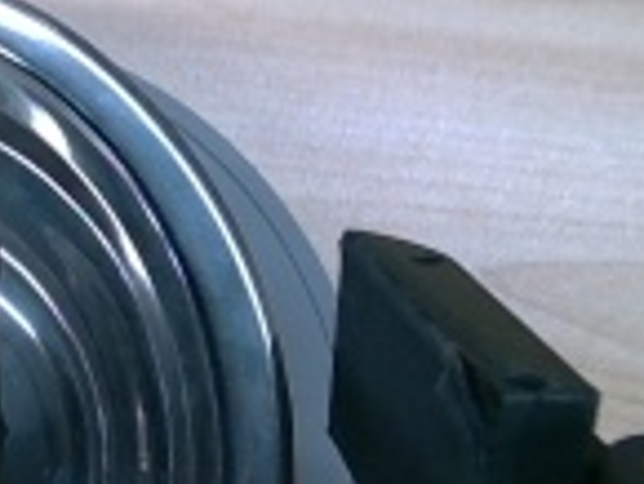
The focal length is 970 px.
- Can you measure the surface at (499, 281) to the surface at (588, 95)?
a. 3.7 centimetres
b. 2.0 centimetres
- a
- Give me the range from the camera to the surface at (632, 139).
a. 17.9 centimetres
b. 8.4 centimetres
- a
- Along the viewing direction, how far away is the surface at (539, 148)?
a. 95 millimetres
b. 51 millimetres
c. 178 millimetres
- c
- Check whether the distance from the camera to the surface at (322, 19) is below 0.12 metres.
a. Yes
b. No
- b
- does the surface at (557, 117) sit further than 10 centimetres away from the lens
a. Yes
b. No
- a
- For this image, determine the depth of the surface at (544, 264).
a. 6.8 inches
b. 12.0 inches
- a
